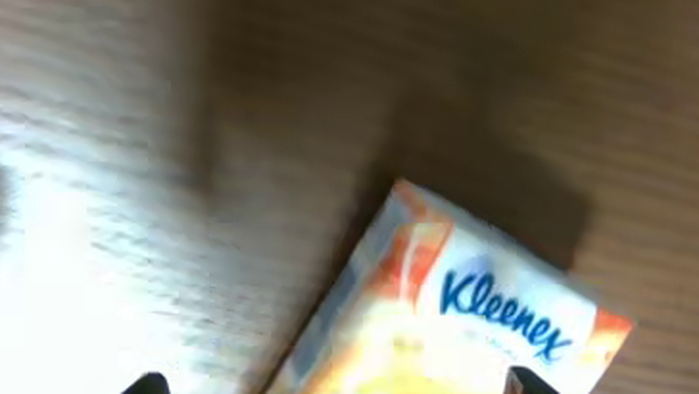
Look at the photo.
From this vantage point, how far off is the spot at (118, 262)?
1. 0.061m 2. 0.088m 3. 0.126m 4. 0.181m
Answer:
3. 0.126m
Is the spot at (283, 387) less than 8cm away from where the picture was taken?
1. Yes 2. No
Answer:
2. No
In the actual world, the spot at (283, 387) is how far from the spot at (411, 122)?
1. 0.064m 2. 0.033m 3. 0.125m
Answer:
1. 0.064m
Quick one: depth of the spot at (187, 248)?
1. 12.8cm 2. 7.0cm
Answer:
1. 12.8cm
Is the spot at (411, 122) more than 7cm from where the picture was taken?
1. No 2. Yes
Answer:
2. Yes
